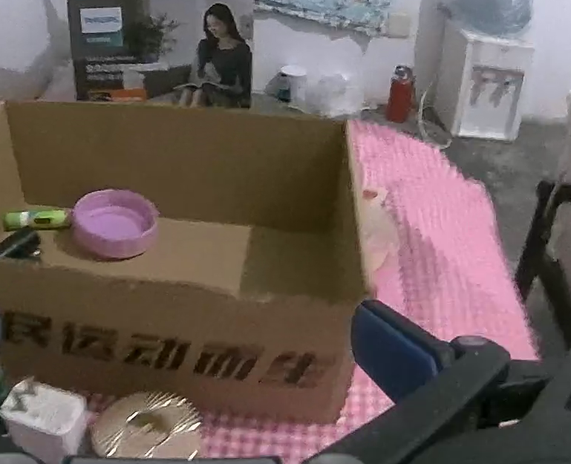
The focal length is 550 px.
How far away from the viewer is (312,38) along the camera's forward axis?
6.267 feet

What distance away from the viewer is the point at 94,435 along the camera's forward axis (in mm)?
272

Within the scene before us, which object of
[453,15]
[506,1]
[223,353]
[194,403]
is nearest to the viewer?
[223,353]

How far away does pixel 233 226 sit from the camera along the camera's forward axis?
0.507m

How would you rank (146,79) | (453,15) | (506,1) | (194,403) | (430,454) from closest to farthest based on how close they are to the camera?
1. (430,454)
2. (194,403)
3. (146,79)
4. (506,1)
5. (453,15)

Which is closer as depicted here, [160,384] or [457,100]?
[160,384]

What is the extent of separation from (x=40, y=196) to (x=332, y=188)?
27.9 centimetres

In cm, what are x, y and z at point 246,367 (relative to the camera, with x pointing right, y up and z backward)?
(-2.1, -7.7, -31.0)

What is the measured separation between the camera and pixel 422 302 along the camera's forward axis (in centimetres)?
44.1

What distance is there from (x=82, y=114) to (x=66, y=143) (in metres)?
0.034

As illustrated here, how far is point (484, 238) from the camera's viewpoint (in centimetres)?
52.0

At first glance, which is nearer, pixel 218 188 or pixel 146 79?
pixel 218 188

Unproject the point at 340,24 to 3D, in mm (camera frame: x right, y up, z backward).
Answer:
(213, 723, -1868)

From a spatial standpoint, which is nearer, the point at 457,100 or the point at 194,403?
the point at 194,403

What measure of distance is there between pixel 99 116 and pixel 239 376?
270 millimetres

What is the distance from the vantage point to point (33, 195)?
504mm

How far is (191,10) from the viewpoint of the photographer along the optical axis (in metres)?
1.205

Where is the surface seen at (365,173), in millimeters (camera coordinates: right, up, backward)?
(88, 62, -601)

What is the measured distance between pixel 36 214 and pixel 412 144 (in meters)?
0.445

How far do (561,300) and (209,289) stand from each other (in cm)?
72.3

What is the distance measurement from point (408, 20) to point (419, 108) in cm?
31.9

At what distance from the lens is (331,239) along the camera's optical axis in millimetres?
476

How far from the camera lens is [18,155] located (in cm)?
47.9
